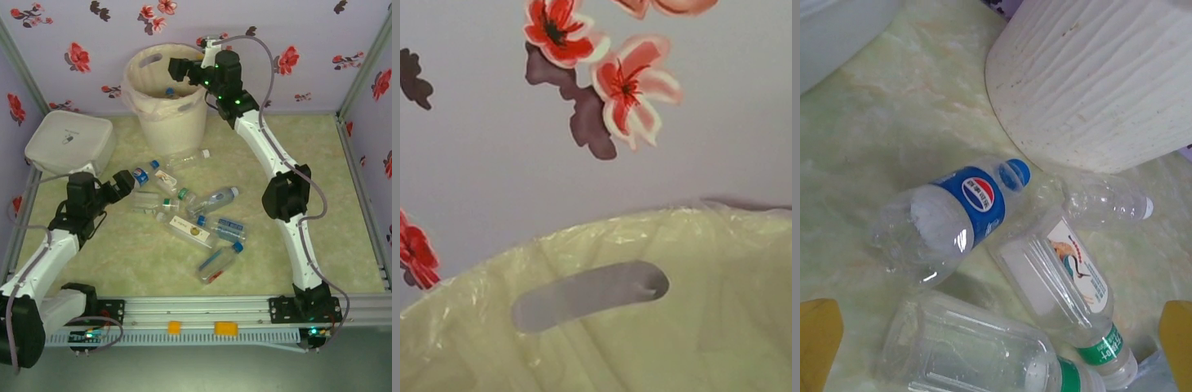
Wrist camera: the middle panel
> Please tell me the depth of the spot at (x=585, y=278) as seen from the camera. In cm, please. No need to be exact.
28cm
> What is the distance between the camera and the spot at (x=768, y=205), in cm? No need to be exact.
25cm
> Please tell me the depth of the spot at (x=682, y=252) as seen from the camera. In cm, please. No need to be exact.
26cm
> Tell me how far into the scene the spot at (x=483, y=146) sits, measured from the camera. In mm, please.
340mm
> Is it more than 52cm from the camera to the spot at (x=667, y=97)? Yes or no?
no
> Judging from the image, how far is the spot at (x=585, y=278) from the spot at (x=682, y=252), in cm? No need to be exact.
6cm
